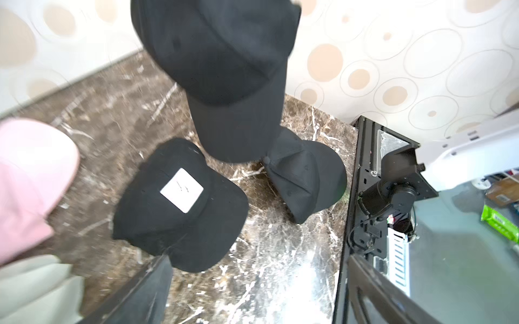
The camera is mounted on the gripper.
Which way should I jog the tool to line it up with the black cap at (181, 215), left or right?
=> Left
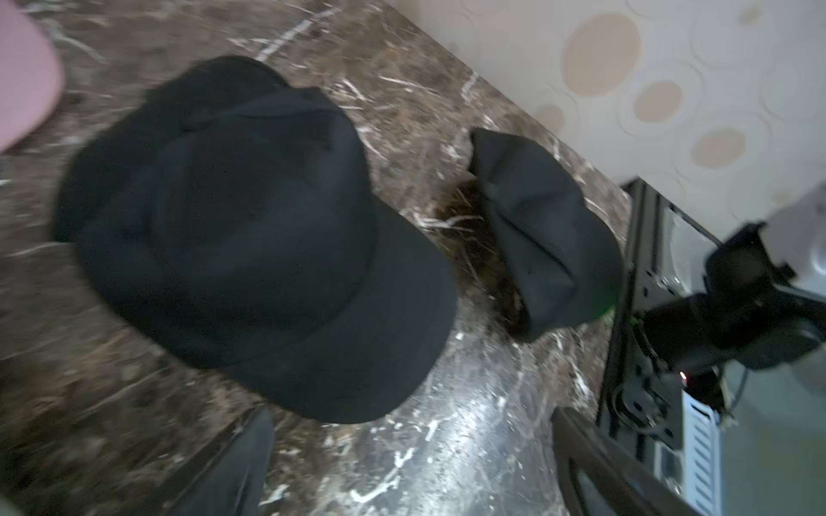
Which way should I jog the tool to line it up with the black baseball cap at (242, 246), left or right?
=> Left
